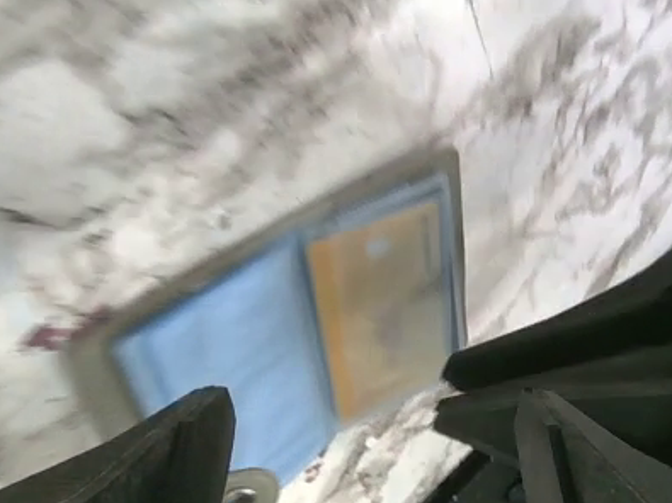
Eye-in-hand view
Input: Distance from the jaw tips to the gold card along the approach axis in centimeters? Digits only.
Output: 10.0
